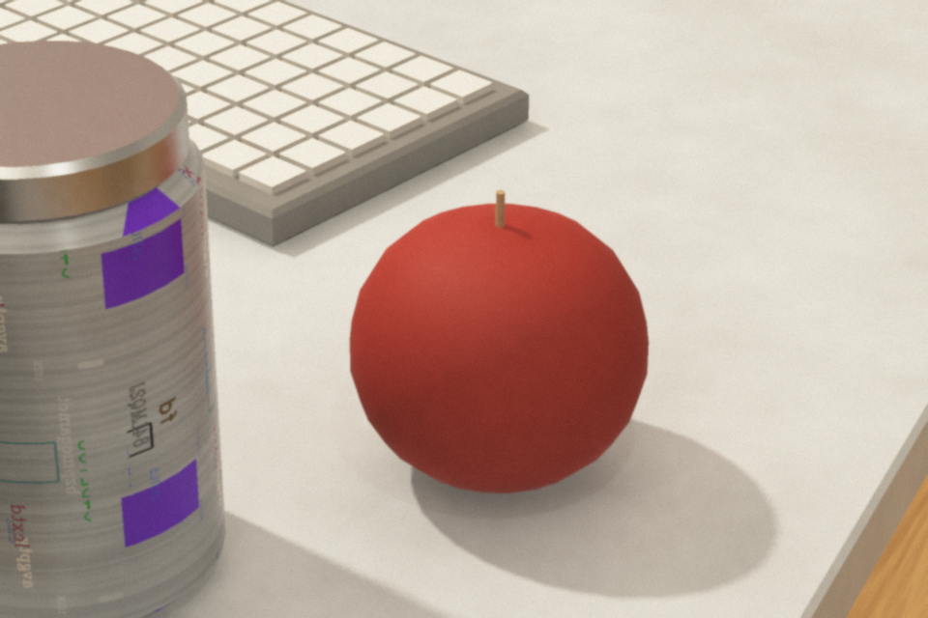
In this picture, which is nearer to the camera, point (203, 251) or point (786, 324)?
point (203, 251)

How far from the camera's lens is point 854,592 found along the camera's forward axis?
2.285ft

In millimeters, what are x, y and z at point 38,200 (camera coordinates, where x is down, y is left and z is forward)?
(-25, 99, 577)

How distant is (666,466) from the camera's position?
71.2cm

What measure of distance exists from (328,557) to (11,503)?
9.7 centimetres

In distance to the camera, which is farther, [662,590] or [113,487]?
[662,590]

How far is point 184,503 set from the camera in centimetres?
63.7

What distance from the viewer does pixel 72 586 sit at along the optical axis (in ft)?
2.063

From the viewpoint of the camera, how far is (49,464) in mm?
610

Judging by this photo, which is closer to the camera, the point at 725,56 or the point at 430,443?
the point at 430,443

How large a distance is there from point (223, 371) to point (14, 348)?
16.9 cm

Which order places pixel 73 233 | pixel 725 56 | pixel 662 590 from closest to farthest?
pixel 73 233 → pixel 662 590 → pixel 725 56

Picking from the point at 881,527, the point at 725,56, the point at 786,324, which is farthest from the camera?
the point at 725,56

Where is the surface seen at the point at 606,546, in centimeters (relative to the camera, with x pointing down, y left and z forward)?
(6.5, -3.9, 67.9)

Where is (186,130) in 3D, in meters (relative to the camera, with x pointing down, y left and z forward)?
(-0.044, 0.068, 0.607)

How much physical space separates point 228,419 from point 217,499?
0.080 metres

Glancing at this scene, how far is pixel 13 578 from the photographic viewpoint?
0.628 m

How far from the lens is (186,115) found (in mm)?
606

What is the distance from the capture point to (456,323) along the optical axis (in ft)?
2.152

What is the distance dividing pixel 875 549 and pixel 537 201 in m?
0.202

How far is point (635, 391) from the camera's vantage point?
681mm

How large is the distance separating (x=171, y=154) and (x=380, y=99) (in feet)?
0.976

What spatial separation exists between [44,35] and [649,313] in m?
0.282
